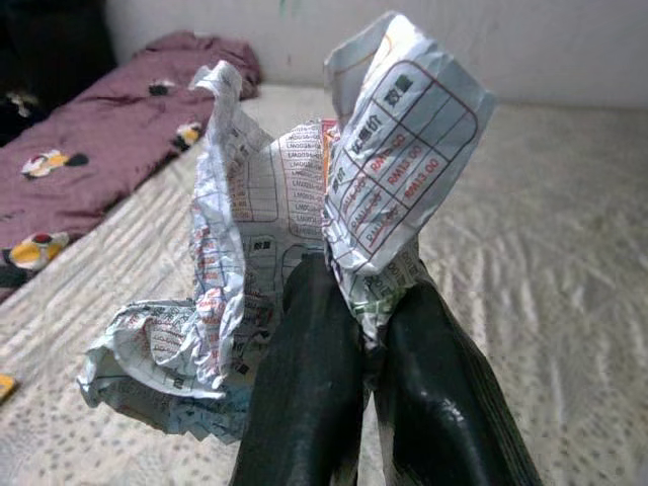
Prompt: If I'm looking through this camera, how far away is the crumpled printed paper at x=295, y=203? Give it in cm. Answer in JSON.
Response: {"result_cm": 10.1}

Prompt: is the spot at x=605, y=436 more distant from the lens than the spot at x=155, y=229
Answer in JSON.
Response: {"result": false}

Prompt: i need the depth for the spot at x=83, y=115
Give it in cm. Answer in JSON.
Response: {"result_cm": 106.9}

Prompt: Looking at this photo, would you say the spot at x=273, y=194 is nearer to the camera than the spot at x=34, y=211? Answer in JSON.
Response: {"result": true}

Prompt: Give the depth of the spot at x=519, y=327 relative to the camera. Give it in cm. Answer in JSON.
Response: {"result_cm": 56.1}

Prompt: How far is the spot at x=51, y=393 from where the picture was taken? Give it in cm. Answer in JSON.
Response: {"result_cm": 49.5}

